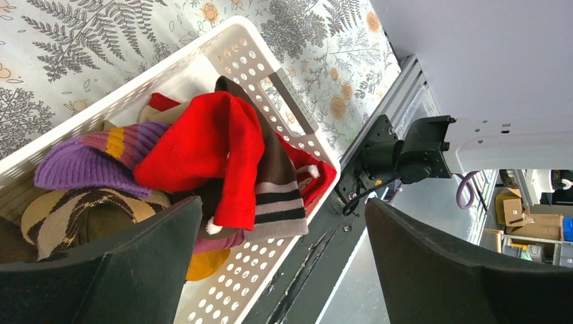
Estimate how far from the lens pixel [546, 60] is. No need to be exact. 544 mm
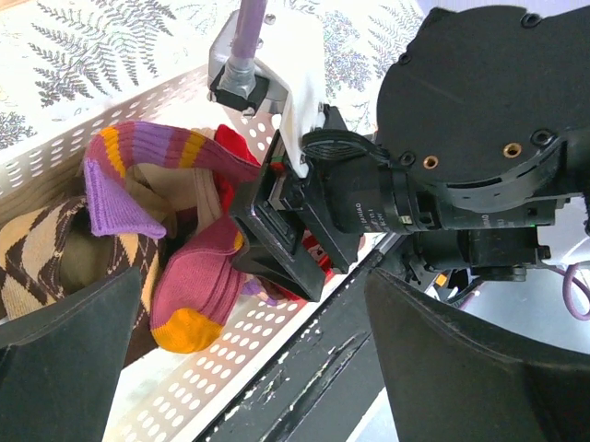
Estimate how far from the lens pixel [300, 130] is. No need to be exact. 192 mm
